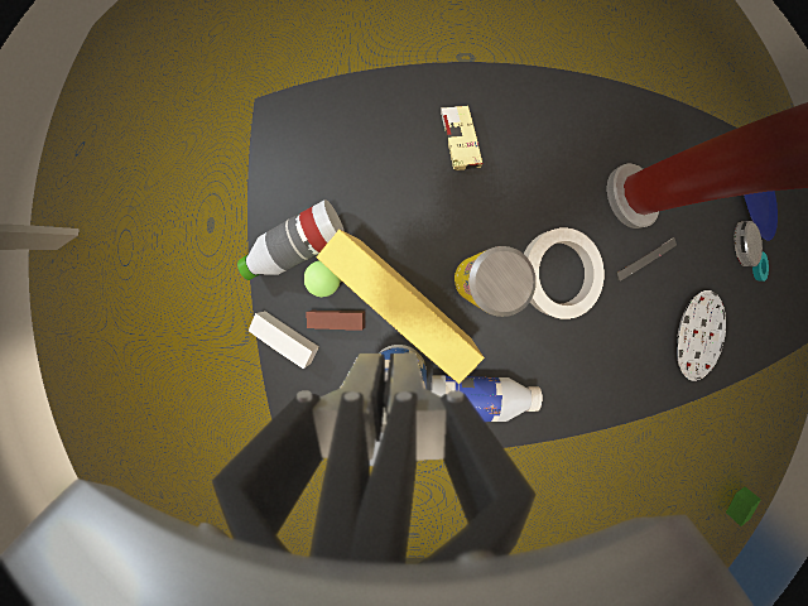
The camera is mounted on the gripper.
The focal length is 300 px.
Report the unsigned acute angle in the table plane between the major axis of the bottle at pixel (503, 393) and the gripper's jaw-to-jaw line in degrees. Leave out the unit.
4
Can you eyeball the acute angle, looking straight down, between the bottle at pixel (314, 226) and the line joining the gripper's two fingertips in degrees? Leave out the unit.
22
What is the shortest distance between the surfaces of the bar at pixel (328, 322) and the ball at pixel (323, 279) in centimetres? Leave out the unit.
1.8
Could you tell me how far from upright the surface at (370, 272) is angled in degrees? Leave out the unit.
90
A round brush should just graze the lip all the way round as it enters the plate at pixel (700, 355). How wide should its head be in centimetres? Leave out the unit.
14.5
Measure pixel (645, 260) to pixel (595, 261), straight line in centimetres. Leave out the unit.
10.7
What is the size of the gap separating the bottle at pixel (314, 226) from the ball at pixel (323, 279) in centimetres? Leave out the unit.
0.7
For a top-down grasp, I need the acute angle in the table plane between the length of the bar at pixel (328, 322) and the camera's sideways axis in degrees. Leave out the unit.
1
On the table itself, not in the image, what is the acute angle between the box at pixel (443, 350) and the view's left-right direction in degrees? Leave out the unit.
41
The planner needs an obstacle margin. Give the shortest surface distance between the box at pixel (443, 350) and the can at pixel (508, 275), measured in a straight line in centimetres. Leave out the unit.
2.9
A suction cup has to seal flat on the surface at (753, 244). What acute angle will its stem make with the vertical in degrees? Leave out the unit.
1
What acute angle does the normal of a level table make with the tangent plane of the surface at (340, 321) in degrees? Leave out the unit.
90
